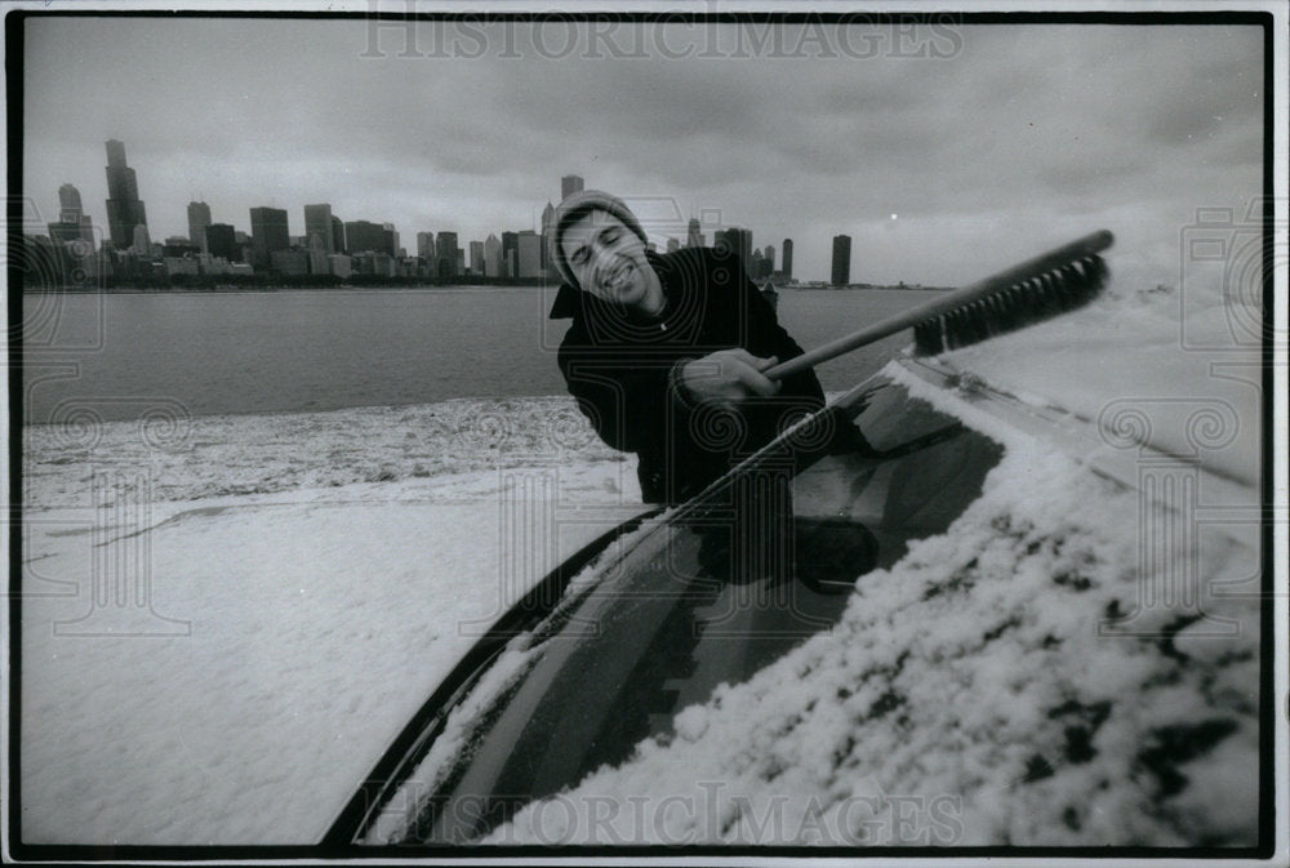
How far does the camera sit from the car, in centimetres? Answer: 94.3
How much distance separates the camera from the snow brush, in centimetres? Answer: 109.2
Calculate the distance from the car seen at (854, 659) to the snow brush seen at (984, 305). (Unit: centimetres) Answer: 55.5
